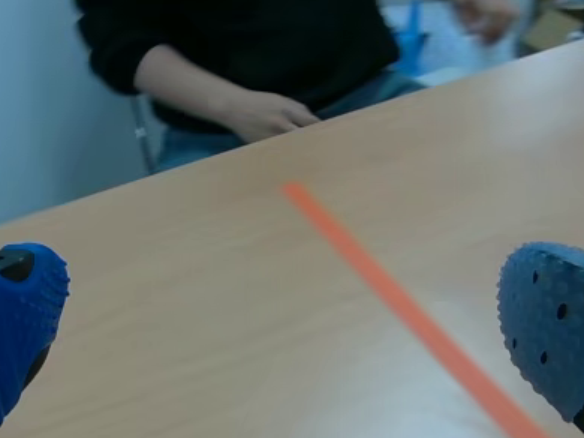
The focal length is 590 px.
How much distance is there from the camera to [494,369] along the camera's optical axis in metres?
0.397

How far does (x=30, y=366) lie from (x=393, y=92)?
0.959 m

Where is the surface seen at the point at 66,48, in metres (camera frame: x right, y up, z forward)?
(-0.379, 0.287, 0.968)

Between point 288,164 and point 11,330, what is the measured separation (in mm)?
534

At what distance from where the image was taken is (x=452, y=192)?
56.3cm

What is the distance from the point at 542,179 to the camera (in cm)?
57.1

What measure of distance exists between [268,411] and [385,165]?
1.018 feet

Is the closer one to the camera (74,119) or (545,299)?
(545,299)

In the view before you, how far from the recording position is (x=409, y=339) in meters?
0.423

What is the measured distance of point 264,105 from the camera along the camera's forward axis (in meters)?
0.813

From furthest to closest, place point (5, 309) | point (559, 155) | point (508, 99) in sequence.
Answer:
1. point (508, 99)
2. point (559, 155)
3. point (5, 309)

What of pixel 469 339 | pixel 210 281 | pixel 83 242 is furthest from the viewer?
pixel 83 242

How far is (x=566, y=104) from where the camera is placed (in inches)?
26.92

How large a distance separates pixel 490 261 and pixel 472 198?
0.088 meters

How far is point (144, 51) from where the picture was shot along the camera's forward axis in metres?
0.840

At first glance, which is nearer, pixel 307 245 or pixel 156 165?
pixel 307 245

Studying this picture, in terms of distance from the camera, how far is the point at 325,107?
0.967m

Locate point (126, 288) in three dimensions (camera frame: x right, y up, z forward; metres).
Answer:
(-0.139, -0.058, 0.483)

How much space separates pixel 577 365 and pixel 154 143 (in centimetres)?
108.7

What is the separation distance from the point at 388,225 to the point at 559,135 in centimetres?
23.3

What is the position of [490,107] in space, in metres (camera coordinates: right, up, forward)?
(0.222, 0.126, 0.692)

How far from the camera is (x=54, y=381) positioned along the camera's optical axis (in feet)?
1.340

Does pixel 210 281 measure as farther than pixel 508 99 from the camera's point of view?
No
